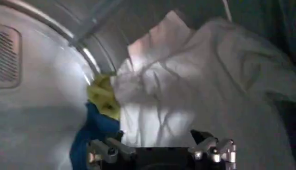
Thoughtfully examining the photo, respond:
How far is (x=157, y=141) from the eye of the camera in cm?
24.7

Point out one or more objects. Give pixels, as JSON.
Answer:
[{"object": "crumpled whitish-grey cloth", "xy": [194, 78]}]
